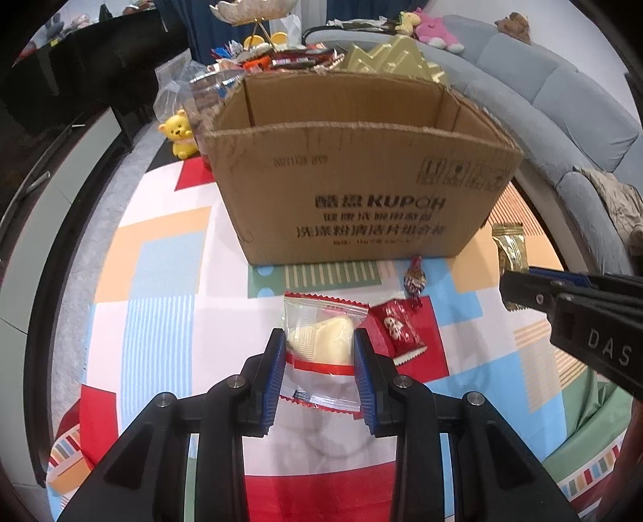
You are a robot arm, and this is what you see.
1. Tell me which of the wrapped candy at (414, 276) and the white pastry at (321, 333) sits nearer to the lens.
white pastry
2. Tell me the distance between the camera and the red snack packet at (397, 329). In m, please. Just the number.
0.204
3. Say the depth of the open cardboard box at (361, 188). In m, please. Just the number.
0.163
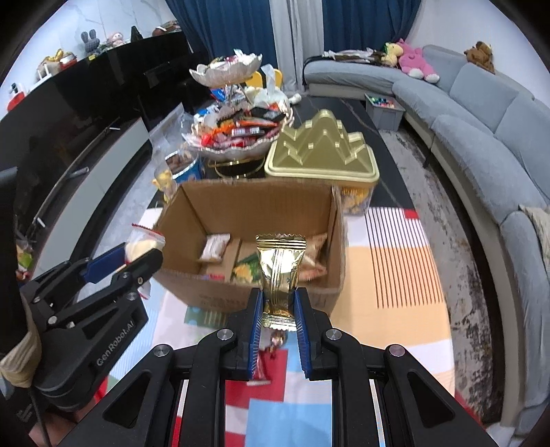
4. Tell me which of the open cardboard box at (254, 203) and the gold foil packet at (280, 272) sits nearer to the lens.
gold foil packet
5. Tell me the distance between the camera and the spot at pixel (345, 70). In m, please. Just the number.
1.278
6. Say the depth of the spot at pixel (375, 291). In m, please. Just the number.
0.326
